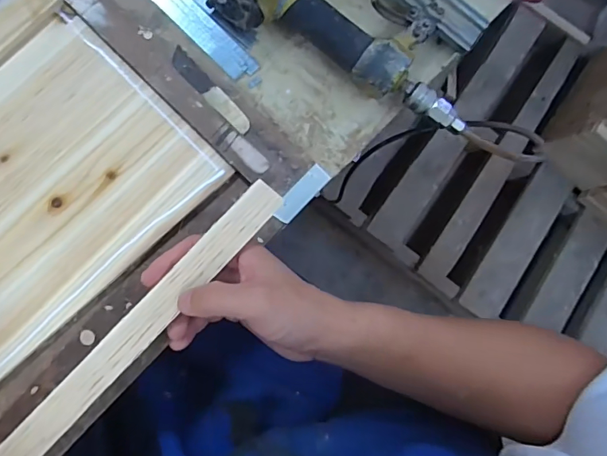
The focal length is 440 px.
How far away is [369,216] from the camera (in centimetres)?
107.3

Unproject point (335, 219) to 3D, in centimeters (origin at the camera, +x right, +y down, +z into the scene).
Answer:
(7.1, -2.4, 111.6)

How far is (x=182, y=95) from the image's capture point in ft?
1.238

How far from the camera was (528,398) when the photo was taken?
1.220 ft

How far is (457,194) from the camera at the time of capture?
1.131 metres

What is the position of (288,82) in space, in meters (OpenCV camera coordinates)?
(-0.016, -0.142, 0.428)

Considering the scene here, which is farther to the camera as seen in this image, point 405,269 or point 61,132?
point 405,269

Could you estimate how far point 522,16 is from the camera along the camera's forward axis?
119.1 cm

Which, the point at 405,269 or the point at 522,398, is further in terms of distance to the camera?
the point at 405,269

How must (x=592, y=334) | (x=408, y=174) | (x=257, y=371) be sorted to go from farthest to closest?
(x=592, y=334), (x=408, y=174), (x=257, y=371)

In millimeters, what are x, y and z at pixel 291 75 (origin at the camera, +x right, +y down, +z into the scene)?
(-13, -149, 429)

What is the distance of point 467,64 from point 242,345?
3.369 feet

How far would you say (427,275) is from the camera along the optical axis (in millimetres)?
1096

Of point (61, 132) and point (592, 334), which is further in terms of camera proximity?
point (592, 334)

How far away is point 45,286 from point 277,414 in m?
0.249

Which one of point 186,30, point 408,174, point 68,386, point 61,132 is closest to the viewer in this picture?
point 68,386

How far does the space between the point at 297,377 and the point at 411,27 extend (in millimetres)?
357

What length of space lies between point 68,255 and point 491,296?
0.997 meters

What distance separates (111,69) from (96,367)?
0.250 meters

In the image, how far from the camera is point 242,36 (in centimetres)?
41.9

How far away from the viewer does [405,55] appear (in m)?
0.404

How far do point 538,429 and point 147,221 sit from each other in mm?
342

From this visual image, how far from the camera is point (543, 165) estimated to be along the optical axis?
3.820 feet
